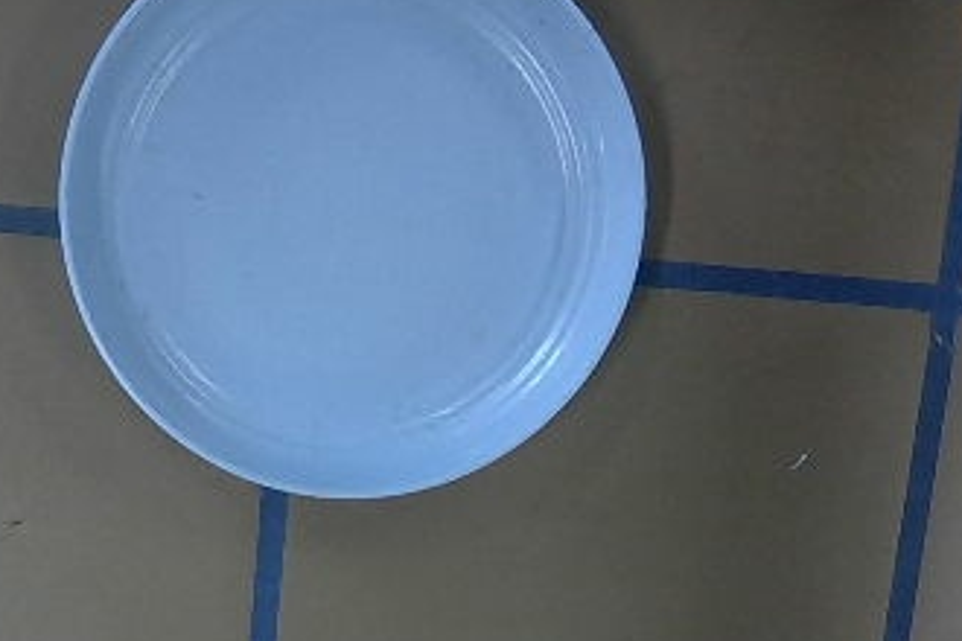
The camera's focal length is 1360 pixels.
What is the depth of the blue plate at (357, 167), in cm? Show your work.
Physical size ≈ 20.2 cm
Opposite edges: (62, 201), (642, 201)
Size in the image = 642 − 62 = 580 px
Depth = focal length × physical size ÷ size in the image = 1360 × 20.2 ÷ 580 = 47.4 cm
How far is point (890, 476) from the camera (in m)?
0.506
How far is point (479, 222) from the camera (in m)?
0.485
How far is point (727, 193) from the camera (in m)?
0.491
